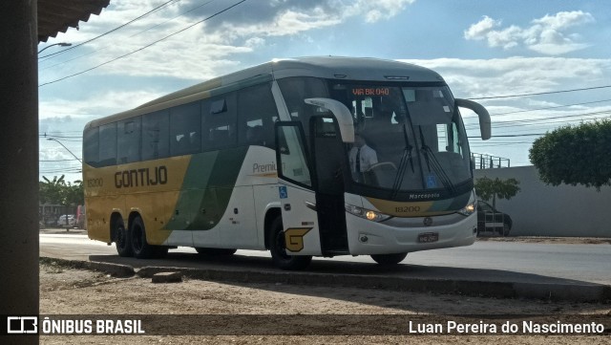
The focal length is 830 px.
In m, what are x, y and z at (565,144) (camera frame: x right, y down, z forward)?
(14.28, -1.52, 45.50)

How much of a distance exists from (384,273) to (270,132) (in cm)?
328

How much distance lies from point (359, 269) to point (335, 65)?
373 cm

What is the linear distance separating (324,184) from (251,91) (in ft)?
9.27

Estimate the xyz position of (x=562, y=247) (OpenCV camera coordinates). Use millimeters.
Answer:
(7504, 2172, 24172)

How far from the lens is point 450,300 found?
30.8 ft

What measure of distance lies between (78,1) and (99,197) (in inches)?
601

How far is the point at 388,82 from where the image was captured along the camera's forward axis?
1420cm

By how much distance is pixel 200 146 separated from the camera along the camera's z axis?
57.1ft

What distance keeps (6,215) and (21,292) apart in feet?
1.10

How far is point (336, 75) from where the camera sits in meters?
14.0

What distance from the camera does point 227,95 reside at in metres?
16.5

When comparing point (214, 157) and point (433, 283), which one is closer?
point (433, 283)

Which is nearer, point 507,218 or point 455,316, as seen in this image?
point 455,316

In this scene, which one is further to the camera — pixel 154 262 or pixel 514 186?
pixel 514 186

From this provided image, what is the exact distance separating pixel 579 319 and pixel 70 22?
578 cm

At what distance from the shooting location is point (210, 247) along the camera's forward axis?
17.4m

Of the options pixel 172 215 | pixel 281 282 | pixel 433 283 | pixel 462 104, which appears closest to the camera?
pixel 433 283

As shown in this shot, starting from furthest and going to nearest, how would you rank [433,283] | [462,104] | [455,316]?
[462,104], [433,283], [455,316]

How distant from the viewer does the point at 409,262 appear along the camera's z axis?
55.3 ft

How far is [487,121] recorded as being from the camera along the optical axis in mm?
14945

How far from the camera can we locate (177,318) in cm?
844

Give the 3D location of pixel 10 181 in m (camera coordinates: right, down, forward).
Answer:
(-1.19, 0.03, 3.35)
